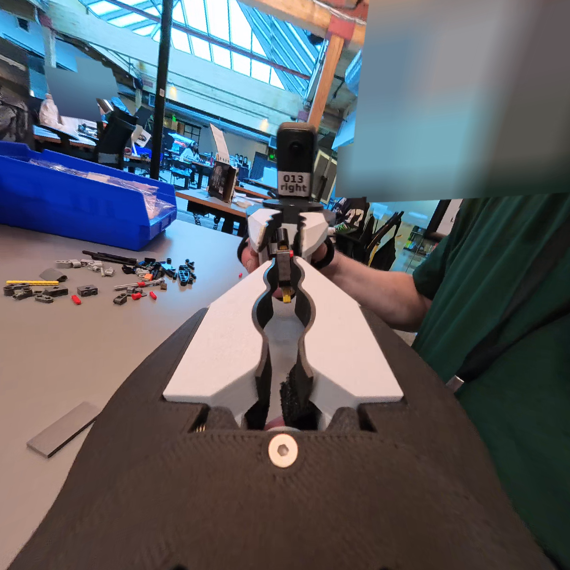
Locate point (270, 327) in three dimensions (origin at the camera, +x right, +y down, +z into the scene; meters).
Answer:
(-0.019, 0.058, 0.325)

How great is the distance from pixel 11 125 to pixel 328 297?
27.40 inches

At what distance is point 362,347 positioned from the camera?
77 mm

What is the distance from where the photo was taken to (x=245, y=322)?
0.087 m

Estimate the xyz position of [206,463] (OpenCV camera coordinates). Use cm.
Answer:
(-1.6, 3.5, 4.7)

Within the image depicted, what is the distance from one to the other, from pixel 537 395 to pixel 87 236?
577 millimetres

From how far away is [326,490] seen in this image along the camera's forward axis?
0.044m

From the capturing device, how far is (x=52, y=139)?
1.699 meters

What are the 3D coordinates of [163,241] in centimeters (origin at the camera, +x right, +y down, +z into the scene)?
(-25.6, -9.2, 50.3)

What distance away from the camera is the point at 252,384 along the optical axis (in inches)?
2.71

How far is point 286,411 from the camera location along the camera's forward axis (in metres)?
0.204

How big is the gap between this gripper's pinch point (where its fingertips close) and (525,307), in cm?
21.0

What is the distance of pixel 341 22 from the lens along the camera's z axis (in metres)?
3.180

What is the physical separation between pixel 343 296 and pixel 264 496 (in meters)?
0.072

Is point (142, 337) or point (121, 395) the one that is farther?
point (142, 337)

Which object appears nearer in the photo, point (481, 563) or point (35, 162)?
point (481, 563)

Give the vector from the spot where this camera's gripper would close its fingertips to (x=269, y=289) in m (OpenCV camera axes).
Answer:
(-0.007, 0.018, -0.047)

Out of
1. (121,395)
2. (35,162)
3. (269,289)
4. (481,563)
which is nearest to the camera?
(481,563)

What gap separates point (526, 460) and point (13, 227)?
65.4cm

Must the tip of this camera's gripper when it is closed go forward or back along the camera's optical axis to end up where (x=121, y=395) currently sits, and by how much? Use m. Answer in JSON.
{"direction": "back", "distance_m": 0.088}

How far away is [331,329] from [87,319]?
0.877ft

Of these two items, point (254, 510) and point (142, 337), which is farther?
point (142, 337)

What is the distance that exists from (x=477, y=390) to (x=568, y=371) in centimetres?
6.0

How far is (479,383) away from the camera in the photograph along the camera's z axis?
211mm

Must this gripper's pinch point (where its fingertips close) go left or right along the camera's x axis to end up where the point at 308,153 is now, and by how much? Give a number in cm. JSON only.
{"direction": "right", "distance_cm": 2.6}

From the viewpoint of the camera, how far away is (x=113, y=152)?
2070 mm

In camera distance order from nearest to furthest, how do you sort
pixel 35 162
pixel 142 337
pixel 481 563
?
pixel 481 563 < pixel 142 337 < pixel 35 162
